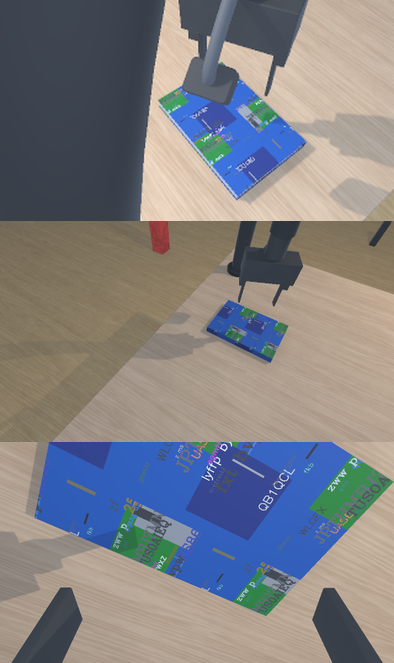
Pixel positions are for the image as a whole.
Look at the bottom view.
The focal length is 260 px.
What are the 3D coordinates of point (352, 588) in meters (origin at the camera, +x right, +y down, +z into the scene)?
(0.156, 0.036, 0.263)

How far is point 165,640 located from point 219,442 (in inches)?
9.18

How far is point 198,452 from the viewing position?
17.9 cm

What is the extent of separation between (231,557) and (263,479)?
0.226ft

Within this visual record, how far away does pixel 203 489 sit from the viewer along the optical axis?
0.192 metres

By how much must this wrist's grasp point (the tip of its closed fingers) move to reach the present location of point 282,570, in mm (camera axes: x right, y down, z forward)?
(74, -5, 123)

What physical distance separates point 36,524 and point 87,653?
184mm

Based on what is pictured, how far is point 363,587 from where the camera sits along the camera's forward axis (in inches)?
10.30

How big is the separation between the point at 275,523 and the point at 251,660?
0.202 meters

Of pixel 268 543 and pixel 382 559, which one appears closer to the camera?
pixel 268 543

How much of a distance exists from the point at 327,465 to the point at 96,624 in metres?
0.280

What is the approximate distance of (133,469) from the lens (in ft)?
0.611

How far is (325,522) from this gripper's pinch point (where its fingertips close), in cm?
14.6

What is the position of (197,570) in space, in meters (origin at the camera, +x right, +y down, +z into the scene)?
(0.000, 0.016, 0.232)

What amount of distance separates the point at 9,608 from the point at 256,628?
0.280m

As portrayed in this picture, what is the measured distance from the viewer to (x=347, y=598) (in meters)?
0.270

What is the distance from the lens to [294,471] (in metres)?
0.183

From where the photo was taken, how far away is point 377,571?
0.823ft

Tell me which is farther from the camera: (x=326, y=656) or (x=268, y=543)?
(x=326, y=656)

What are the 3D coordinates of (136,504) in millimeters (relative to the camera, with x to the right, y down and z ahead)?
(-46, -36, 201)

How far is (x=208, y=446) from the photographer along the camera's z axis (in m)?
0.176

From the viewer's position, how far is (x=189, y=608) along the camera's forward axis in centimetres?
28.5

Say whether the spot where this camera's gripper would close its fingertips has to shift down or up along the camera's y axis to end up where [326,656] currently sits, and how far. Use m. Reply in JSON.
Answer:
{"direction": "down", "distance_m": 0.106}

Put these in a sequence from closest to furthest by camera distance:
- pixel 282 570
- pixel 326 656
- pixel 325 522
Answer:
pixel 325 522
pixel 282 570
pixel 326 656

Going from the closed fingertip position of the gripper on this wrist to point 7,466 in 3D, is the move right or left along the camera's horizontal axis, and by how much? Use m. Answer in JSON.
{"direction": "left", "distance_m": 0.151}

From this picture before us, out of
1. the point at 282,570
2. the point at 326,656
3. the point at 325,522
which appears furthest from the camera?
the point at 326,656

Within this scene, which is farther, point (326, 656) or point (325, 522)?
point (326, 656)
